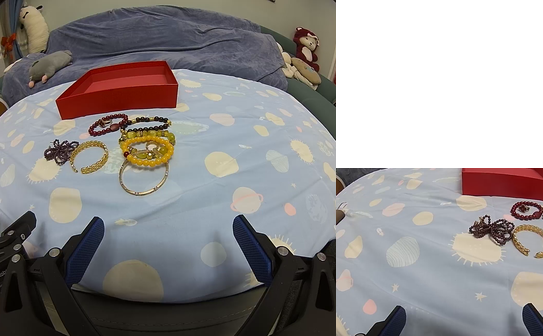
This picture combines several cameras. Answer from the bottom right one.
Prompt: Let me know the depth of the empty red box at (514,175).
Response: 215 millimeters, roughly.

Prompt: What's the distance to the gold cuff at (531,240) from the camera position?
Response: It's about 174 millimeters away.

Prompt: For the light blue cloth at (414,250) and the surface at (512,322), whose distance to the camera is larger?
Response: The light blue cloth at (414,250) is deeper.

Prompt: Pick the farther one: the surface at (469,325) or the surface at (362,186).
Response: The surface at (362,186), it's more distant.

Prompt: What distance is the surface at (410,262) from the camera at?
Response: Looks like 178 millimeters.

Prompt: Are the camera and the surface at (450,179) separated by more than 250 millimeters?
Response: yes

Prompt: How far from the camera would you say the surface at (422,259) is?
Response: I'd say 179 millimeters.

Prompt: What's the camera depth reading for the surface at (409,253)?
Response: Depth: 187 millimeters.

